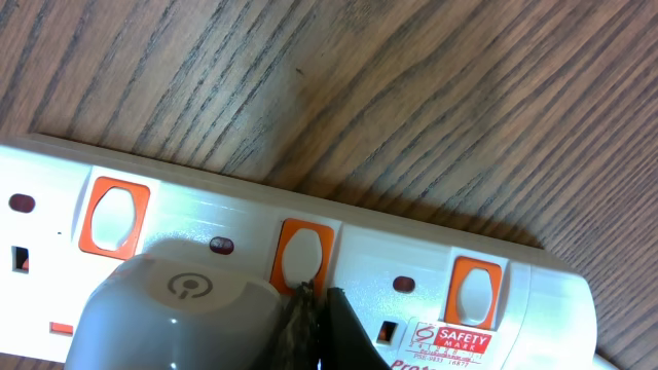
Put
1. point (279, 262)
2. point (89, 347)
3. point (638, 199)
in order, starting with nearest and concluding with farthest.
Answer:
point (89, 347), point (279, 262), point (638, 199)

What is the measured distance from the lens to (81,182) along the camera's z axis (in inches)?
3.64

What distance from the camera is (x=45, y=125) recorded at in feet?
0.352

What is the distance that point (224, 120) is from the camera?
0.108m

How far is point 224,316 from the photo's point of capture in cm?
7.3

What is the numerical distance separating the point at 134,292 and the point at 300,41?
0.268 feet

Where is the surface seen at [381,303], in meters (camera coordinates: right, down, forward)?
(0.017, 0.036, 0.100)

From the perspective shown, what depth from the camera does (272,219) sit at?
3.82 inches

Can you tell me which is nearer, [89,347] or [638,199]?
[89,347]

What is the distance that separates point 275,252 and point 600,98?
0.118m

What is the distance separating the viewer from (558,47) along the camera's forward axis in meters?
0.105

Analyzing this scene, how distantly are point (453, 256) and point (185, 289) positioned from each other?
77 mm

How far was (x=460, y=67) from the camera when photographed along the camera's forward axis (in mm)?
106

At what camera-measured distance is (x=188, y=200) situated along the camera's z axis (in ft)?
0.313

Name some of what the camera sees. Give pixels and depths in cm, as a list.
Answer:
- white adapter (175, 307): 7.0 cm
- strip (410, 256): 10.1 cm

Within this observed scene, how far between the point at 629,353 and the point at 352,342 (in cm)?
15.0

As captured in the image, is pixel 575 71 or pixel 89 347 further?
pixel 575 71

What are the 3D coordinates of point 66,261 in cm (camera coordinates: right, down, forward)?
(-7.3, 2.2, 9.3)
